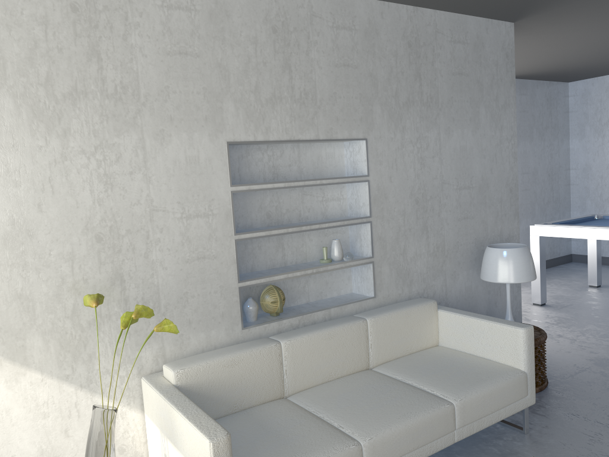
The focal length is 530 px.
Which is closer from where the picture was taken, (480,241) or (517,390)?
(517,390)

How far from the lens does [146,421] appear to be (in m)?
2.47

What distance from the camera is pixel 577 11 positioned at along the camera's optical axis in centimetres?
375

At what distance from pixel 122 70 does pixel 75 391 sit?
1.45 meters

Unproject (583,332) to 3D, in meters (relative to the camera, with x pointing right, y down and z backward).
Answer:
(2.35, 0.88, -4.46)

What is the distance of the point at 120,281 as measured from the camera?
95.6 inches

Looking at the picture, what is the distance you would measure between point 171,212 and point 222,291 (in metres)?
0.49

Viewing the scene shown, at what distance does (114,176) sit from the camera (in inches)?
94.2

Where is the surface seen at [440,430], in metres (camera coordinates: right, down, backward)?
(0.63, 0.93, -2.43)

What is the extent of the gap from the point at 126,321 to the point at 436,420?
4.73 ft

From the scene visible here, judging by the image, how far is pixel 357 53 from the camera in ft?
10.3

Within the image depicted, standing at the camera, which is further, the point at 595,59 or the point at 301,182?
the point at 595,59

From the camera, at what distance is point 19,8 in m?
2.16

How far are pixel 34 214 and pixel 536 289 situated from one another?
474 centimetres

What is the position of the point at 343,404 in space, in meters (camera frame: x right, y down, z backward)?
(0.19, 0.84, -2.51)

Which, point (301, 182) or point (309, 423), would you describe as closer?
point (309, 423)

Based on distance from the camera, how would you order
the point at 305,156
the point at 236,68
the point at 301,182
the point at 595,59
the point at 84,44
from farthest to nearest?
the point at 595,59
the point at 305,156
the point at 301,182
the point at 236,68
the point at 84,44

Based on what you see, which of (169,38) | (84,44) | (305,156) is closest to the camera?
(84,44)

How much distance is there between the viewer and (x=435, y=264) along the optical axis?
3586 mm

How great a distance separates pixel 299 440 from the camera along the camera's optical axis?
2197 mm

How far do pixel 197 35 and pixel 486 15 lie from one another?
2.18 m

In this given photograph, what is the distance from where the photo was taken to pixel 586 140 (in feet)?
23.5

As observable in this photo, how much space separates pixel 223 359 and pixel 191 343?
25 centimetres
